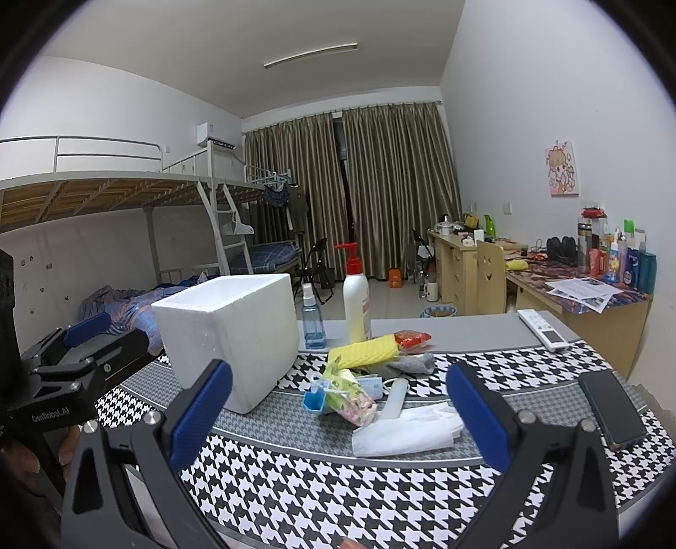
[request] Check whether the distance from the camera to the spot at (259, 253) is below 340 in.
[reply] Yes.
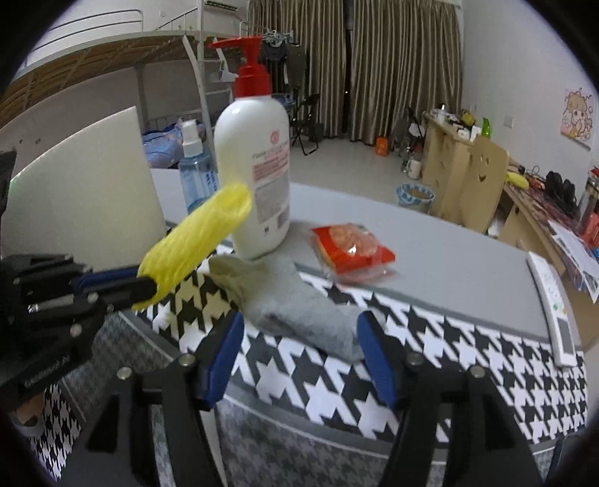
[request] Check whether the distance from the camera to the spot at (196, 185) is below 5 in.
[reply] No.
